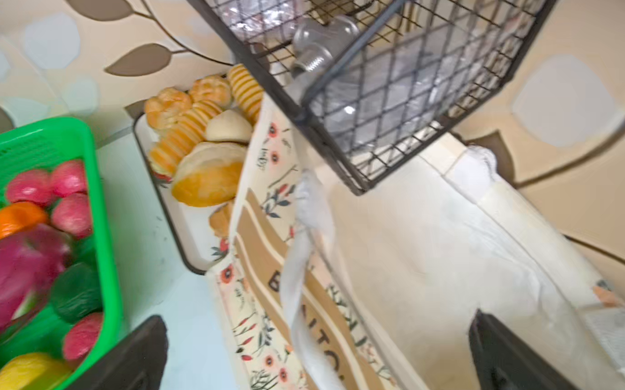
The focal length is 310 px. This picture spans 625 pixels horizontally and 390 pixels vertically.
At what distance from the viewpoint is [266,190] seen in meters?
0.27

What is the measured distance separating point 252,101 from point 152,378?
50.8cm

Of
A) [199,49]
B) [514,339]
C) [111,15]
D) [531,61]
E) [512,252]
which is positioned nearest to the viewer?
[514,339]

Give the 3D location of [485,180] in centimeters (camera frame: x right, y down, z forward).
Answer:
(15.3, -1.3, 26.6)

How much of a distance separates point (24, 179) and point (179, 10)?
1.128 feet

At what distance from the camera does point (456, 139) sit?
280 millimetres

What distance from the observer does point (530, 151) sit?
0.23 metres

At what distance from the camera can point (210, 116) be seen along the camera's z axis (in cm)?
53.0

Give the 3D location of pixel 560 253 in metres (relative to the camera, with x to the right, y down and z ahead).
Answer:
(0.204, 0.044, 0.253)

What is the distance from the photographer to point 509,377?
7.0 cm

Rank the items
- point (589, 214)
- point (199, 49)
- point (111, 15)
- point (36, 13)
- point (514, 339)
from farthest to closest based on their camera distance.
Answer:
point (199, 49)
point (111, 15)
point (36, 13)
point (589, 214)
point (514, 339)

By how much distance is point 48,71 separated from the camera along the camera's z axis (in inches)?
18.45

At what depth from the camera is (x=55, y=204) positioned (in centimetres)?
48.1

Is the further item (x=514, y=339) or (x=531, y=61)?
(x=531, y=61)

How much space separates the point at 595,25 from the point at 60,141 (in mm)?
636

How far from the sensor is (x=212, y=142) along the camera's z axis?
493 mm

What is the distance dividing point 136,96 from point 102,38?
113 millimetres

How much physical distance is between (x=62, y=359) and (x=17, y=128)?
35.2 centimetres

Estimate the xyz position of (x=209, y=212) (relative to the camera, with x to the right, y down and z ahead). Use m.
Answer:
(-0.160, 0.022, 0.487)

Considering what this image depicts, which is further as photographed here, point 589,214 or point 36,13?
point 36,13

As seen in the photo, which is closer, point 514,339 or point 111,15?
point 514,339

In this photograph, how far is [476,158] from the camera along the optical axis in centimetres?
26.3
